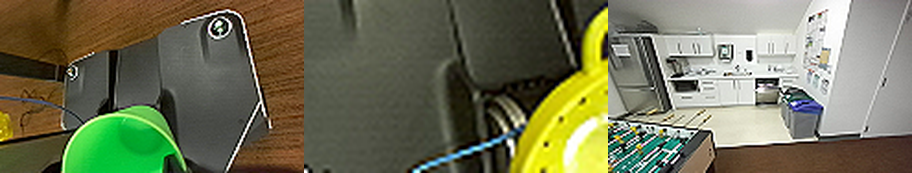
Has pixel <452, 35> got more than 20 centimetres of space between it and the camera?
Yes.

Has pixel <407, 114> got more than 18 centimetres of space between it and the camera?
Yes.

Has pixel <377, 167> got more than 20 centimetres of space between it and the camera?
Yes.

Has pixel <497, 43> got more than 100 centimetres of space between it and the camera?
No.

Has pixel <339, 92> got more than 20 centimetres of space between it and the camera?
Yes.

Has pixel <411, 58> got more than 100 centimetres of space between it and the camera?
No.

